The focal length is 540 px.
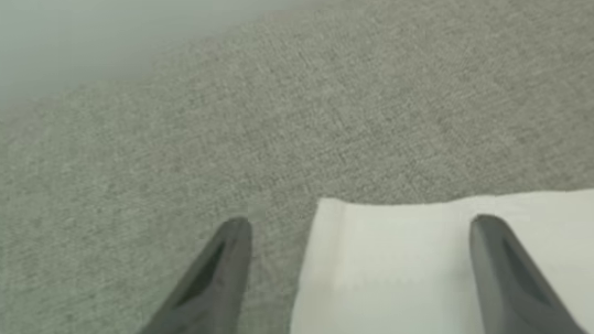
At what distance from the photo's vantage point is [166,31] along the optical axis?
0.346 meters

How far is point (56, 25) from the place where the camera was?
0.320 meters

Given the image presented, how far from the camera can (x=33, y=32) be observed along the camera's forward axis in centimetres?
31.8

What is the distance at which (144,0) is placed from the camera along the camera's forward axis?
0.327m
